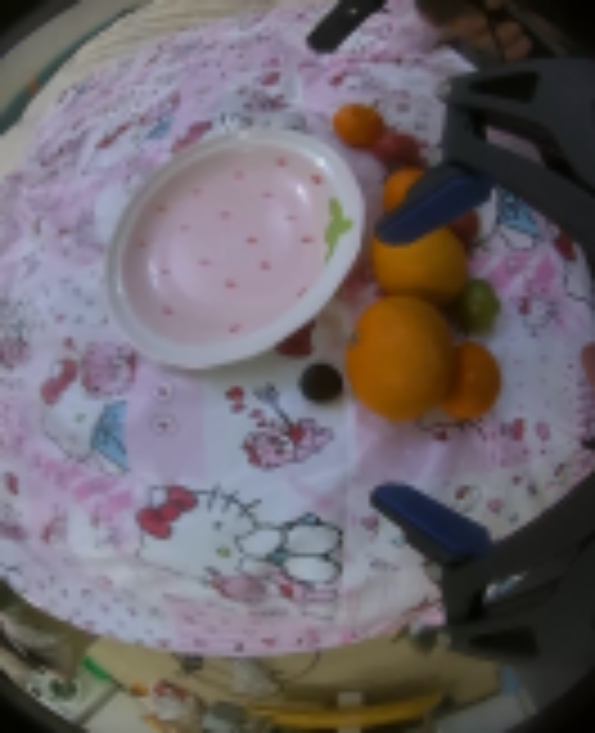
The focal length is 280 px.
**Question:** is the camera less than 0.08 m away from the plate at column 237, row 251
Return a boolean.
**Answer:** False

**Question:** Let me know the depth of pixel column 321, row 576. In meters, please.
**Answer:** 0.135

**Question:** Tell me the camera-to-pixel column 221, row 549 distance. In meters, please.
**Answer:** 0.140

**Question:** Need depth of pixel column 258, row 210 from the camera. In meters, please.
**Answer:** 0.192

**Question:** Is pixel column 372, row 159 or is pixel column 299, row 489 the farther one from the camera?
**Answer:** pixel column 372, row 159

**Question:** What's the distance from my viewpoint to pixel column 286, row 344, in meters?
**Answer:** 0.173

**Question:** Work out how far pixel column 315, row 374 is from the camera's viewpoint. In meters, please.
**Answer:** 0.157

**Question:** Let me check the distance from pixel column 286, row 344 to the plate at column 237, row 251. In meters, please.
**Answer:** 0.080

